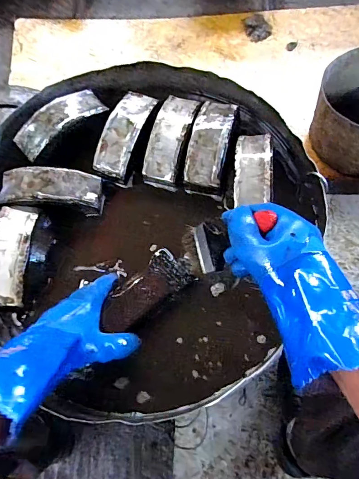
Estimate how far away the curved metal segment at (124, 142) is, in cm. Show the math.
Opposite edges: (139, 93), (104, 176)
True span ≈ 15.7 cm
Span in the image = √((139 - 104)² + (176 - 93)²) = 90 px
Focal length ≈ 350 px
Depth = focal length × true span / span in the image = 350 × 15.7 / 90 = 61.1 cm
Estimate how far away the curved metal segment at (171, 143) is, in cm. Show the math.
Opposite edges: (181, 98), (155, 186)
True span ≈ 16.2 cm
Span in the image = √((181 - 155)² + (186 - 98)²) = 92 px
Depth = focal length × true span / span in the image = 350 × 16.2 / 92 = 61.6 cm
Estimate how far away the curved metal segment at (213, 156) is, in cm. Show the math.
Opposite edges: (217, 103), (199, 193)
True span ≈ 15.7 cm
Span in the image = √((217 - 199)² + (193 - 103)²) = 92 px
Depth = focal length × true span / span in the image = 350 × 15.7 / 92 = 59.7 cm
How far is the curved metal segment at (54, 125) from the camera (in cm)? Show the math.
Opposite edges: (18, 148), (95, 95)
True span ≈ 16.1 cm
Span in the image = √((95 - 18)² + (148 - 95)²) = 93 px
Depth = focal length × true span / span in the image = 350 × 16.1 / 93 = 60.6 cm
